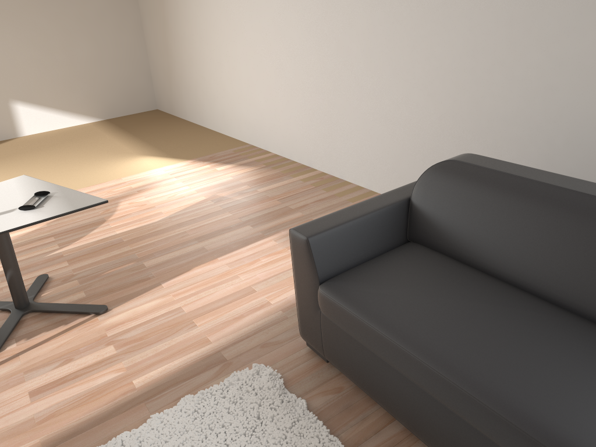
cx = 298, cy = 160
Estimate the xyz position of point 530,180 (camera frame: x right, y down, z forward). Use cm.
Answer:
(96, 8, 212)

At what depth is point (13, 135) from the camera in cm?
750

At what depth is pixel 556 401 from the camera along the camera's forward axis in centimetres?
148

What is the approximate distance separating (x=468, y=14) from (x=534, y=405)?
235cm

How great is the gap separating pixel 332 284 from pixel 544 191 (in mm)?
938

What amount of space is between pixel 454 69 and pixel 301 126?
1.98 meters

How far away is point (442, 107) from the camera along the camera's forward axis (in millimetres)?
3503

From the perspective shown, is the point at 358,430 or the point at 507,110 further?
the point at 507,110

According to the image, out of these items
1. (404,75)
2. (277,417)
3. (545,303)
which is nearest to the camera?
(545,303)

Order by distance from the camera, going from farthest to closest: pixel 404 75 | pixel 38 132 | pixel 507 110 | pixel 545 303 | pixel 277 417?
pixel 38 132, pixel 404 75, pixel 507 110, pixel 277 417, pixel 545 303

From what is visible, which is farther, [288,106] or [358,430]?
[288,106]

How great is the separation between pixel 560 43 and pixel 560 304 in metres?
1.49

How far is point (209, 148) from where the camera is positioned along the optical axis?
6072 mm

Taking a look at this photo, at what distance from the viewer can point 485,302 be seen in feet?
6.40

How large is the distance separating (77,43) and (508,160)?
6.72m

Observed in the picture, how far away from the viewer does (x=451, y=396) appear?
1628 mm

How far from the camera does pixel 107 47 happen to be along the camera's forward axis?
7.98m

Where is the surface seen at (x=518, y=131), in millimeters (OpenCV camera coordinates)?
(1322, -173, 3065)

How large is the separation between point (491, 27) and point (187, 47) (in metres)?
4.73

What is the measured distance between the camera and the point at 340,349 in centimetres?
220

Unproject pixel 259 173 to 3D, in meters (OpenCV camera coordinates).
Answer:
(-0.38, 0.13, 5.04)

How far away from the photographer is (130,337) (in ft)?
8.95

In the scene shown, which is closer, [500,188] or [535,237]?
[535,237]
